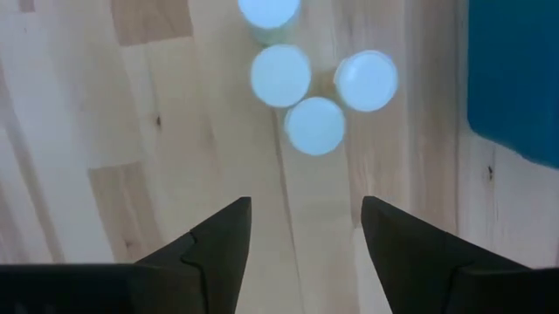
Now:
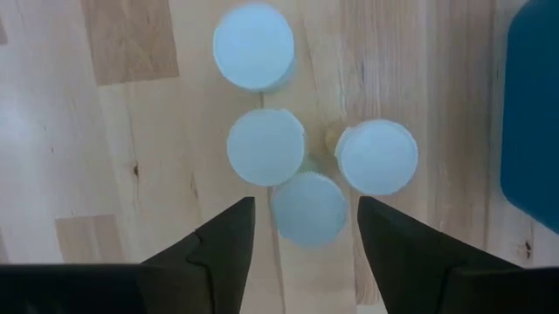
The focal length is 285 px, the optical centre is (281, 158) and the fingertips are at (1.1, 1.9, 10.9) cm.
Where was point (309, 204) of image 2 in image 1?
[316, 120]
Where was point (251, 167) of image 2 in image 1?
[272, 91]
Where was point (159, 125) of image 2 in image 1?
[178, 79]
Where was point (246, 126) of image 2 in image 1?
[265, 59]
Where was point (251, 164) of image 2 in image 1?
[272, 88]
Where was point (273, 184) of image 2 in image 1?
[288, 105]
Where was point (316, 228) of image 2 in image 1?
[321, 140]
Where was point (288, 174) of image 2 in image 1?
[298, 98]
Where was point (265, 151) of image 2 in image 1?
[280, 78]
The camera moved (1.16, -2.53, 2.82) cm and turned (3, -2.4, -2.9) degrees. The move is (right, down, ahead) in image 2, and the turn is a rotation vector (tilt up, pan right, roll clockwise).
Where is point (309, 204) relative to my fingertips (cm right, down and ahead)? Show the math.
In image 1: (316, 120)
Lens distortion: small
Without the rotation = (316, 120) rotated by (-3, 2.4, 2.9) degrees = (329, 137)
Shift in y = 137 - 204 = -67 px
Pixels from centre = 137 - 158 = -21 px
Depth = (focal length · move down - pixels from centre · move ahead) / shift = (285 · (-2.53) - (-21) · 2.82) / (-67) = (-721.05 - (-59.22)) / (-67) = -661.83 / (-67) = 9.9 cm
Right of the camera = (x - centre x) · depth / focal length = (309 - 281) · 9.9 / 285 = 1.0 cm
Down from the camera = (y - centre y) · depth / focal length = (204 - 158) · 9.9 / 285 = 1.6 cm
Offset = (right, down, depth) - fingertips = (1.0, 1.6, 9.9) - (1.1, 1.9, 10.9) = (-0.1, -0.3, -1.0) cm
Between the fingers? yes
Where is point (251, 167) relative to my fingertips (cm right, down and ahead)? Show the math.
In image 1: (272, 91)
Lens distortion: small
Without the rotation = (272, 91) rotated by (-3, 2.4, 2.9) degrees = (287, 107)
Shift in y = 107 - 167 = -60 px
Pixels from centre = 107 - 158 = -51 px
Depth = (focal length · move down - pixels from centre · move ahead) / shift = (285 · (-2.53) - (-51) · 2.82) / (-60) = (-721.05 - (-143.82)) / (-60) = -577.23 / (-60) = 9.6 cm
Right of the camera = (x - centre x) · depth / focal length = (251 - 281) · 9.6 / 285 = -1.0 cm
Down from the camera = (y - centre y) · depth / focal length = (167 - 158) · 9.6 / 285 = 0.3 cm
Offset = (right, down, depth) - fingertips = (-1.0, 0.3, 9.6) - (1.1, 1.9, 10.9) = (-2.1, -1.6, -1.3) cm
Between the fingers? no
